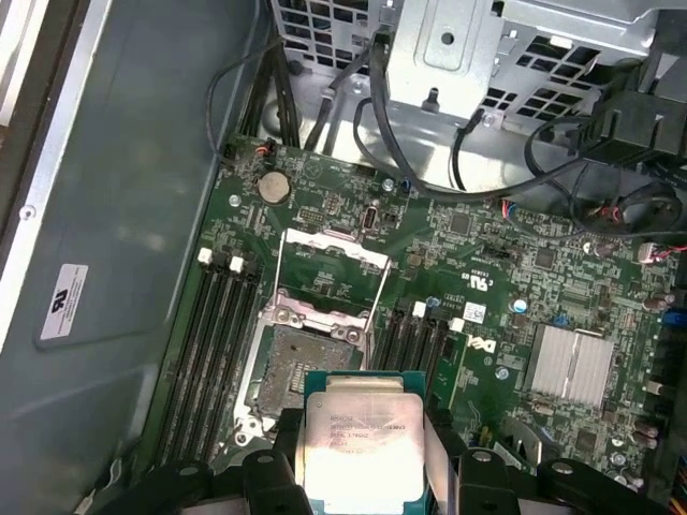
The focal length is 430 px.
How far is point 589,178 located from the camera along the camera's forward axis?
0.281 metres

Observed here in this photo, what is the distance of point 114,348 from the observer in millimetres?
214

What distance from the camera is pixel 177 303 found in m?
0.274

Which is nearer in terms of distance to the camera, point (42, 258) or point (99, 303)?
point (42, 258)

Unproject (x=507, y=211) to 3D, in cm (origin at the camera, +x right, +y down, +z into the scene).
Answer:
(10.1, -3.1, 25.8)

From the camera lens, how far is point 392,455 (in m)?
0.153

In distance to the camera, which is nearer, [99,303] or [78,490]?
[99,303]

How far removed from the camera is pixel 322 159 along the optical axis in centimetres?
28.1

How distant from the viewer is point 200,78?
22.9 cm

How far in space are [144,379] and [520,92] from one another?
293 millimetres

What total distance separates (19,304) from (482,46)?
0.702ft

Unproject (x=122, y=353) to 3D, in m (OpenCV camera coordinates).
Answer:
(-0.116, 0.049, 0.225)

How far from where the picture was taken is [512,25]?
0.675 feet

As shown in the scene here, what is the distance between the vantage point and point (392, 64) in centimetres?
20.0

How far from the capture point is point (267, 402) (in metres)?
0.267

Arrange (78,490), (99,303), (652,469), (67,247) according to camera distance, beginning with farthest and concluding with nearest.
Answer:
1. (652,469)
2. (78,490)
3. (99,303)
4. (67,247)

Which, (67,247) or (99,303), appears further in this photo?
(99,303)

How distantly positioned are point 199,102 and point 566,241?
240 mm

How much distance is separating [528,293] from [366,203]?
119 millimetres

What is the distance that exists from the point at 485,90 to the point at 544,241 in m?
0.120

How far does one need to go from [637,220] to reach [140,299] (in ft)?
1.028

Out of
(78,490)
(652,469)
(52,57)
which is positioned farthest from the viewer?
(652,469)

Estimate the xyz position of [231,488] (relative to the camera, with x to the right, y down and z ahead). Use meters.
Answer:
(-0.028, 0.057, 0.106)
